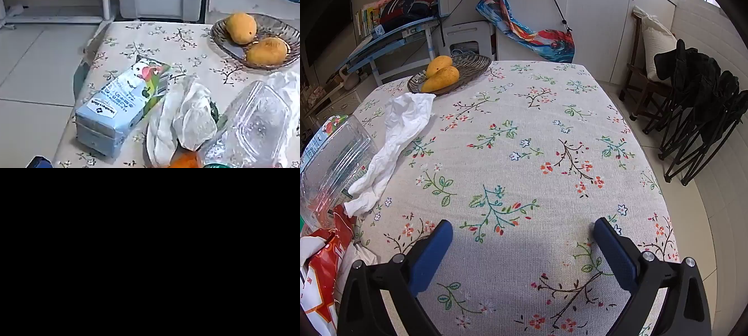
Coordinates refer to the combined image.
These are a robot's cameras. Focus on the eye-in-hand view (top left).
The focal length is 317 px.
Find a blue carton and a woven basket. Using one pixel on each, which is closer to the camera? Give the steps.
Blue carton: pixel (120, 105), depth ≈ 29.0 cm
Woven basket: pixel (288, 41), depth ≈ 47.3 cm
Compare the depths: 29.0 < 47.3
Closer: blue carton
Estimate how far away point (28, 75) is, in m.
1.105
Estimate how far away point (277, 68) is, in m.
0.436
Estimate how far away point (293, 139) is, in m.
0.328
